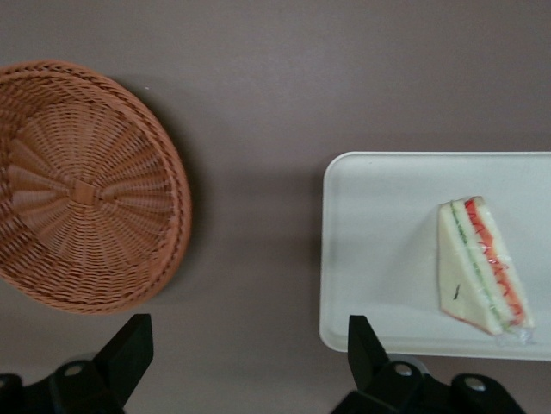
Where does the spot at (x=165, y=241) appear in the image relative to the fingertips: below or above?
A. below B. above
B
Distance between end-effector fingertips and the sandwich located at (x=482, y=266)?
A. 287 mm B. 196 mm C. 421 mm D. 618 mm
A
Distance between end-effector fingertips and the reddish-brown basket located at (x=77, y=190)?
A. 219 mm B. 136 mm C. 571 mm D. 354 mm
D
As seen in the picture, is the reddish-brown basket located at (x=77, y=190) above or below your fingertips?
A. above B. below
A
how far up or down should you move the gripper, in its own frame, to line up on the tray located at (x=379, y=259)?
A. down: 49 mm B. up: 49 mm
A
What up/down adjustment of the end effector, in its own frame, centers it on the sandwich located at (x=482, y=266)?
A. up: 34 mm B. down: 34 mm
B
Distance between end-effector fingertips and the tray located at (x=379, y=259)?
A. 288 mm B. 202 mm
A
